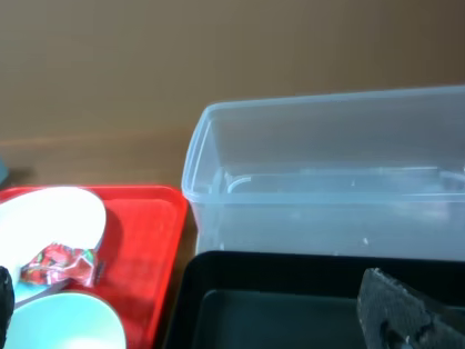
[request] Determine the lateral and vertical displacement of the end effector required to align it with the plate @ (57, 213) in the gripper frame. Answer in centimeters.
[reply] Left 16.4 cm, down 18.8 cm
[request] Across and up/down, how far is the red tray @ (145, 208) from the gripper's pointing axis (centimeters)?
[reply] Left 5.0 cm, down 17.6 cm
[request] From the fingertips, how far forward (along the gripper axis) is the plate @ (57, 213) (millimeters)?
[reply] 309 mm
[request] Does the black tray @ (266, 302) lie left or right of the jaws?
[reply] Right
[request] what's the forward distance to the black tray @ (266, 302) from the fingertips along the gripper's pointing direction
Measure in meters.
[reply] 0.156 m
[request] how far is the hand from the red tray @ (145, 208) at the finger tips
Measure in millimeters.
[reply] 355 mm
